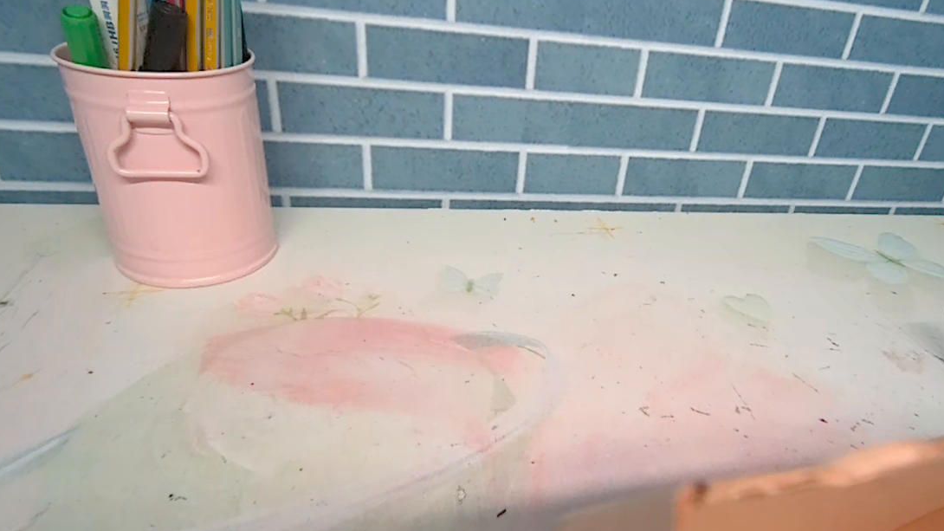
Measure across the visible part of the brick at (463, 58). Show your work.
True span ≈ 12.0 cm
Edge pixels: (367, 51), (526, 63)
Span in pixels = √((526 − 367)² + (63 − 51)²) = 159 px
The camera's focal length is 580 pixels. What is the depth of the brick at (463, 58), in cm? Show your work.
Depth = focal length × true span / span in pixels = 580 × 12.0 / 159 = 43.8 cm
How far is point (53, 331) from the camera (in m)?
0.313
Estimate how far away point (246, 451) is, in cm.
26.2
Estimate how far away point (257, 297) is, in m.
0.359
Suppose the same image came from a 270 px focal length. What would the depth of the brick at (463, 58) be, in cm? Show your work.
Depth = focal length × true span / span in pixels = 270 × 12.0 / 159 = 20.4 cm
